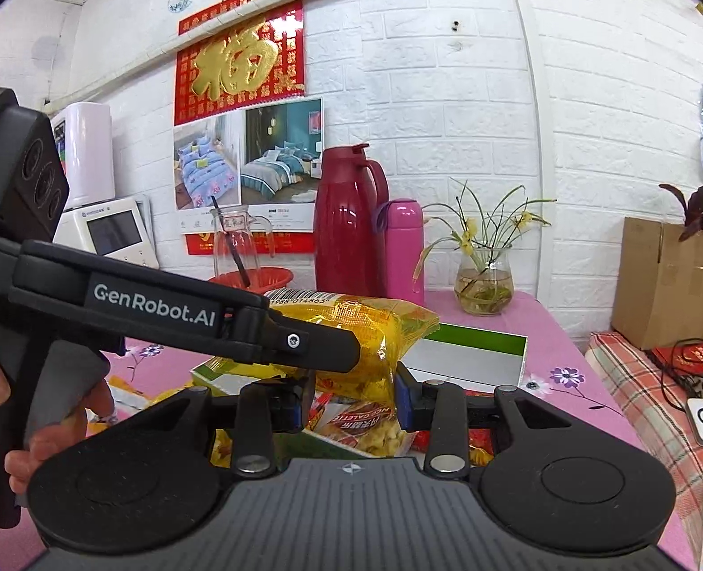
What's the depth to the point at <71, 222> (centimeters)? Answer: 57.2 cm
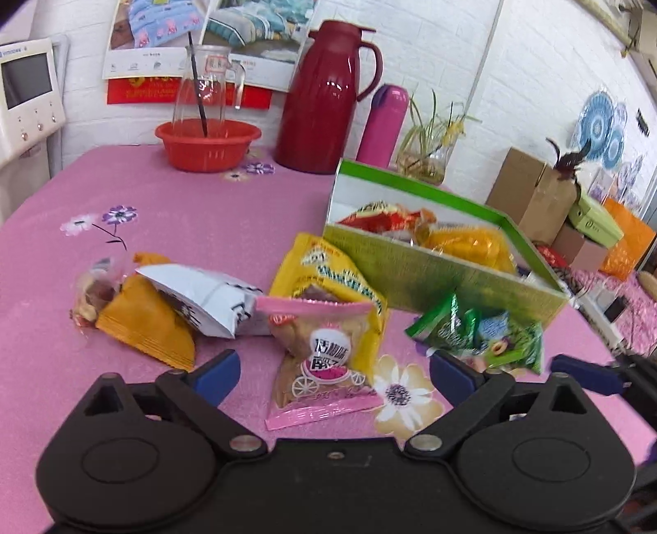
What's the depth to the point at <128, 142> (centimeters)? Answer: 49.3 cm
